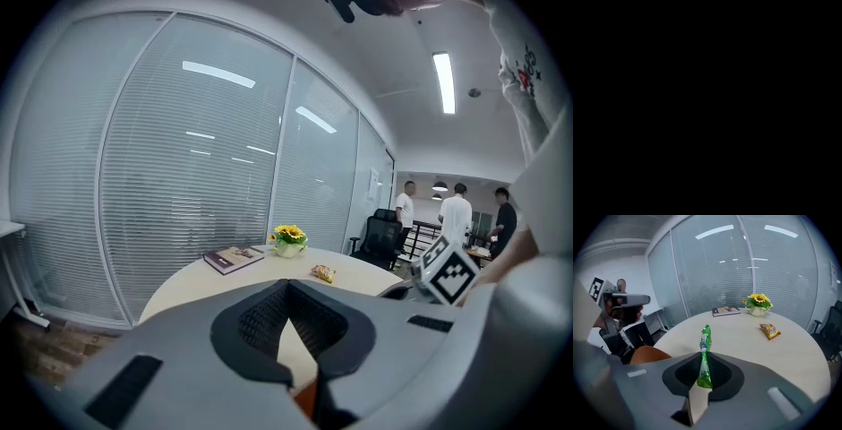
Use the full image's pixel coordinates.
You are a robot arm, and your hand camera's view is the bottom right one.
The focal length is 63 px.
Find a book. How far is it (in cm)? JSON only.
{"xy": [725, 311], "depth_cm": 52.5}
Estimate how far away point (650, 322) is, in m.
1.42
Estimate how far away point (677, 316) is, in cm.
140.6
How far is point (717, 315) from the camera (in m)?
0.54
